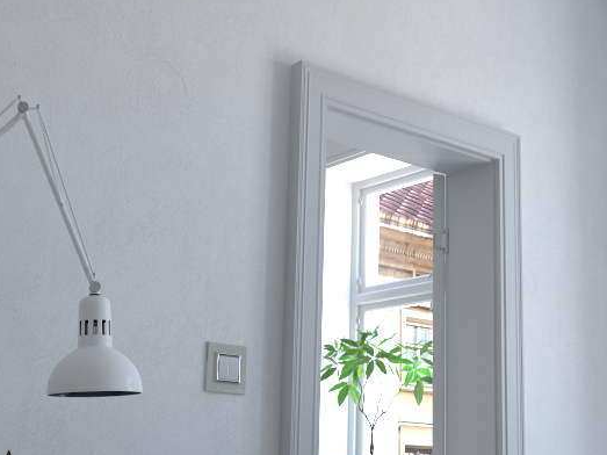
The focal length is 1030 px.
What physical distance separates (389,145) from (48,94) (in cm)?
122

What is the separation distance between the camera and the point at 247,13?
9.66 ft

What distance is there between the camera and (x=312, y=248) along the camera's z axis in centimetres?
288

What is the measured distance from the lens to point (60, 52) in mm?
2549

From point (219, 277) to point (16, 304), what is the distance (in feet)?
1.87

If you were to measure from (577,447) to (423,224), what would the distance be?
2047 millimetres

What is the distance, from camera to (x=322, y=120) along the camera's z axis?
117 inches

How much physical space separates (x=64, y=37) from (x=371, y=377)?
11.0 feet

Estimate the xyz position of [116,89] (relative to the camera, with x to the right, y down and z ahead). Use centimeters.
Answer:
(-47, -35, 263)

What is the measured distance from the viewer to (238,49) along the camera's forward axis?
2899 mm

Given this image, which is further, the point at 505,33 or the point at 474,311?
the point at 505,33

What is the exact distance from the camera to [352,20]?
10.5 feet

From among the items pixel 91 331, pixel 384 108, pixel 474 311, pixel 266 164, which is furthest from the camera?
pixel 474 311

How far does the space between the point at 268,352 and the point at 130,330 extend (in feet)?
1.39

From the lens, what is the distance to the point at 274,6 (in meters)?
3.01

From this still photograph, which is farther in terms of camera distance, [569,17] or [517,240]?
[569,17]

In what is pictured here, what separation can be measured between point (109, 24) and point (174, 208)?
49 centimetres

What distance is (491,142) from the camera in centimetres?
345

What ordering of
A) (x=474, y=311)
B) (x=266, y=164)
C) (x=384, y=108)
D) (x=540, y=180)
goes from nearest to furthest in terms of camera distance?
(x=266, y=164) < (x=384, y=108) < (x=474, y=311) < (x=540, y=180)

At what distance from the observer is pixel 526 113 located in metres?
3.67

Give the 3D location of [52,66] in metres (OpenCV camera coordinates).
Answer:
(-0.61, -0.39, 2.53)

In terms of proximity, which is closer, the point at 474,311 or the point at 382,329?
the point at 474,311

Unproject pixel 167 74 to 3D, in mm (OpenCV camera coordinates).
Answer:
(-358, -401, 2735)
